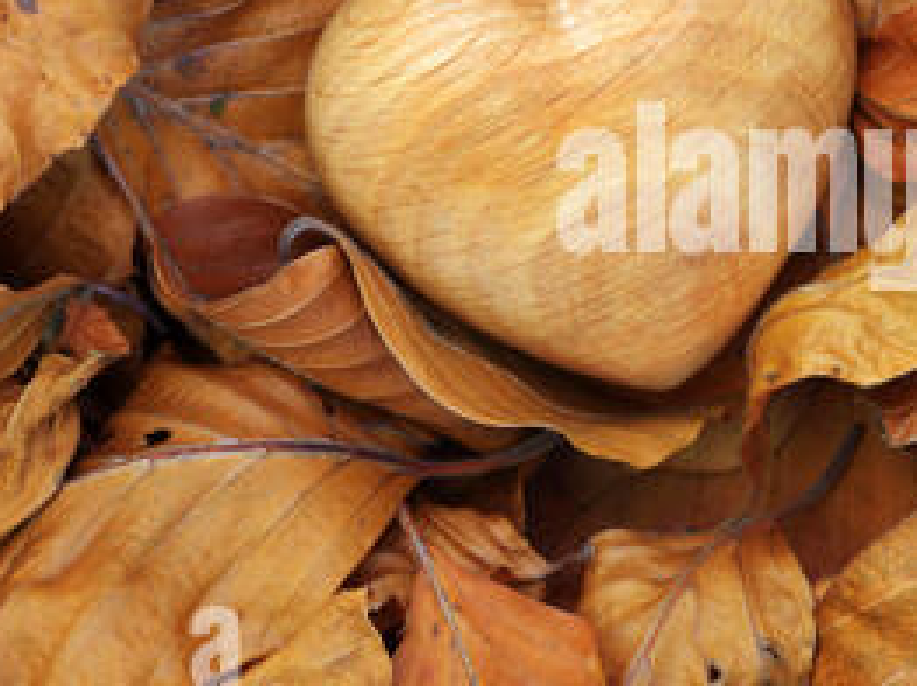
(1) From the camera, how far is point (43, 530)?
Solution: 281 millimeters
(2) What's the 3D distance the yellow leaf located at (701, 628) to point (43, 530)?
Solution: 76 millimeters
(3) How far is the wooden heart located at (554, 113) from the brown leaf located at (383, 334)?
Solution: 31 millimeters
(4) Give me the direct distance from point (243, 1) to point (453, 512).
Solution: 66 millimeters
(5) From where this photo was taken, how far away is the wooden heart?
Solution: 273 millimeters
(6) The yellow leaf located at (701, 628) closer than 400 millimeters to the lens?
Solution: yes
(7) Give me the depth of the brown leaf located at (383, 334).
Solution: 273 millimeters
